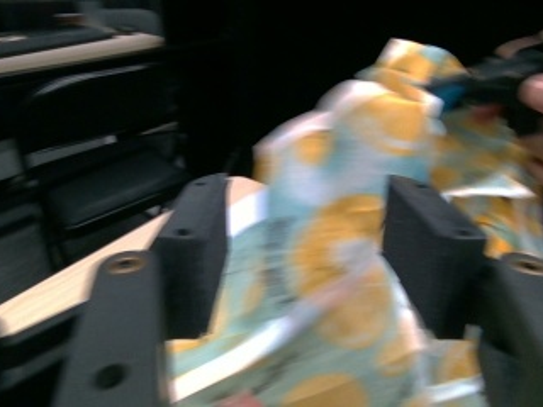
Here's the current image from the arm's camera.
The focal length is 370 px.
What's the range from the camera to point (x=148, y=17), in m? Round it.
1.51 m.
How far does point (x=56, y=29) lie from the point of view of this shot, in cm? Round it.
148 cm.
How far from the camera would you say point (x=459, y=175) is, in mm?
276 mm.
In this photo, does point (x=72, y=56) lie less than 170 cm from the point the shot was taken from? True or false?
True.
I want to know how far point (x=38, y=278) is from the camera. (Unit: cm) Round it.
136 cm.
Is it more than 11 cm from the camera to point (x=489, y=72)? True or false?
True.
